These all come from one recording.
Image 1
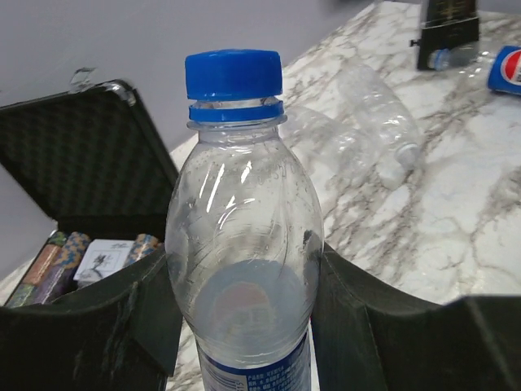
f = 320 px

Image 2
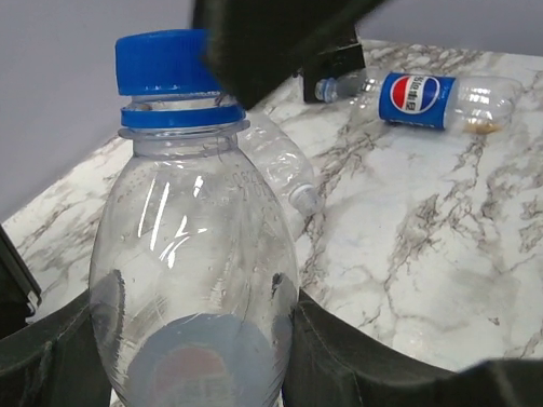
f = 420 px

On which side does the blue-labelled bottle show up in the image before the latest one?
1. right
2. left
1
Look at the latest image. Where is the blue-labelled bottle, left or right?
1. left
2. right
2
